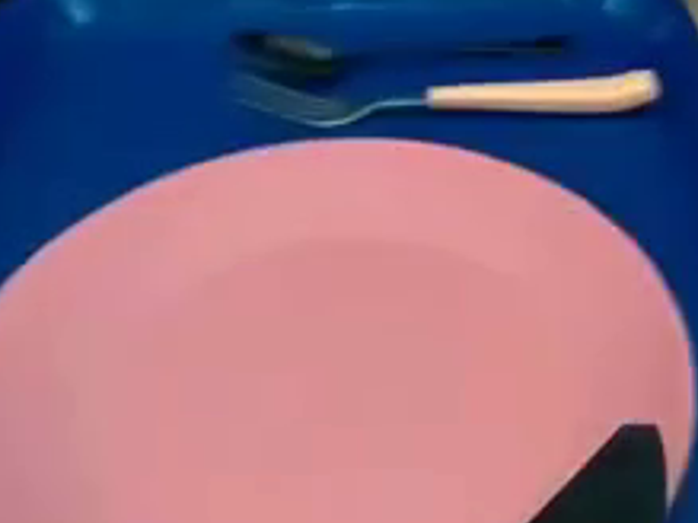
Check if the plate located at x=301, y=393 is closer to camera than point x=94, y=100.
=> yes
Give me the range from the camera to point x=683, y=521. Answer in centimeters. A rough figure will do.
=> approximately 33cm
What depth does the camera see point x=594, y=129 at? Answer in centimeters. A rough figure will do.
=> approximately 51cm
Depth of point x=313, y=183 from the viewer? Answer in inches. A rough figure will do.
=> approximately 18in
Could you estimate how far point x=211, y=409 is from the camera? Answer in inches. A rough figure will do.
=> approximately 15in
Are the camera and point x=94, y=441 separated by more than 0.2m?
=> yes
